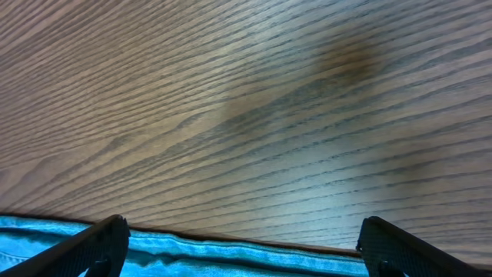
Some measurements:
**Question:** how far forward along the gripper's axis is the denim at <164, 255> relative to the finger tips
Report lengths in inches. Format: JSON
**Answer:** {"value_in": 3.6}

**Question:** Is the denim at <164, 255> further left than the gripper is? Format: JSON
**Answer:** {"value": true}

